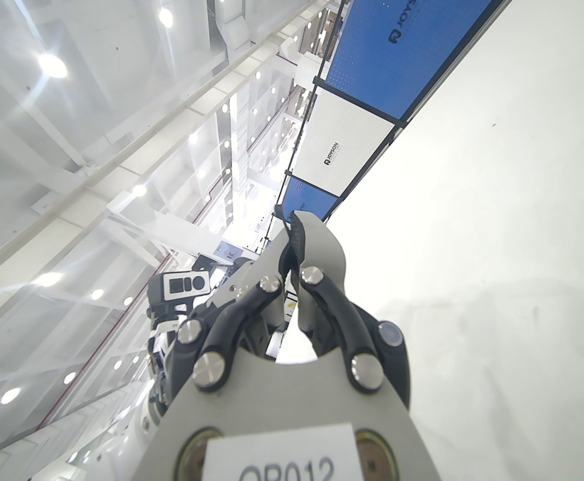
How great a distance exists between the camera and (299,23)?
753.7 centimetres

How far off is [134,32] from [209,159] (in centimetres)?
339.8

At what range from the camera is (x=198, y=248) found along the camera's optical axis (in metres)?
4.867

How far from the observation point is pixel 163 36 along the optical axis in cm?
492.7

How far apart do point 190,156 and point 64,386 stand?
7309 millimetres

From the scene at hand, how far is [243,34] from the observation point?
6.624 meters

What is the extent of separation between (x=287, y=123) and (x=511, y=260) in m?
8.672

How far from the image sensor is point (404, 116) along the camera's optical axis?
207.0 centimetres

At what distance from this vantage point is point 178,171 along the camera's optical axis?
6.269 m

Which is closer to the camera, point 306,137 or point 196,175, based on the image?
point 306,137

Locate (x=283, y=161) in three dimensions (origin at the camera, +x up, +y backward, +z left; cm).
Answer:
(259.9, -768.4, 41.9)

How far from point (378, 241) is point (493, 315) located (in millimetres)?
187

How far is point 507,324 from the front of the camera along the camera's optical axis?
115mm

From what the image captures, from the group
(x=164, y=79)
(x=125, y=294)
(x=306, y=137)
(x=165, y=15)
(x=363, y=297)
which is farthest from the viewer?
(x=125, y=294)

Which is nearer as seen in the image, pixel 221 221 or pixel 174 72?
pixel 174 72

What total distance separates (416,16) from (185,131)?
5.607m

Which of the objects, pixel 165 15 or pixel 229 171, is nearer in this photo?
pixel 165 15

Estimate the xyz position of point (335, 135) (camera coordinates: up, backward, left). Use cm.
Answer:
(112.0, -243.2, -47.9)

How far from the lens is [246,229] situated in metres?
7.519

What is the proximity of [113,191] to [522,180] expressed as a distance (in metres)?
6.271

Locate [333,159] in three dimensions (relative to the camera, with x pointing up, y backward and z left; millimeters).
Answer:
(931, -2686, -511)

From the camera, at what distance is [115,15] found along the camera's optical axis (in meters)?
4.077

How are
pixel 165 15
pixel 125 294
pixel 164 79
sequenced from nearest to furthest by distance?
pixel 165 15 < pixel 164 79 < pixel 125 294
